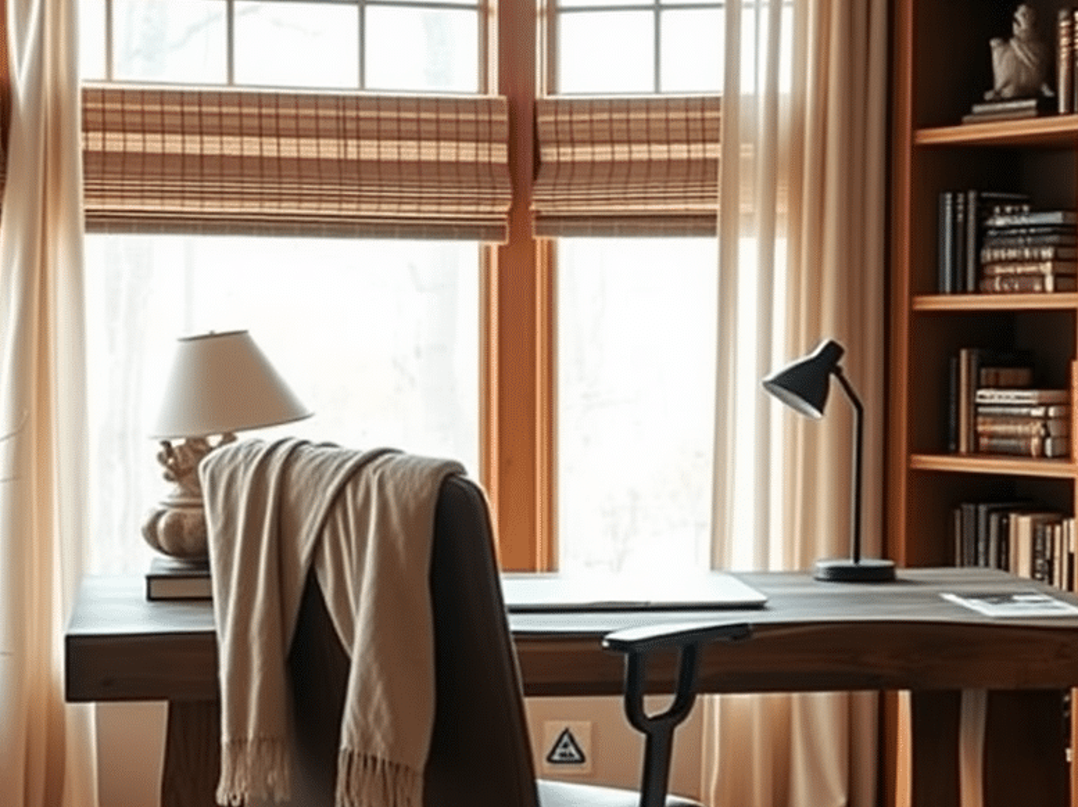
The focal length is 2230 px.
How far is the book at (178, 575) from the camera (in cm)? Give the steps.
Edge pixels: (145, 578), (211, 578)
Real size ~ 10.6 cm
Apparent size = 211 - 145 = 66 px
Distance = focal length * real size / apparent size = 2230 * 10.6 / 66 = 358.2 cm
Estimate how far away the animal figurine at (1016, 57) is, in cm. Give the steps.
Edge pixels: (1021, 3), (1025, 98)
Real size ~ 21.3 cm
Apparent size = sqrt((1025 - 1021)**2 + (98 - 3)**2) = 95 px
Distance = focal length * real size / apparent size = 2230 * 21.3 / 95 = 500.0 cm
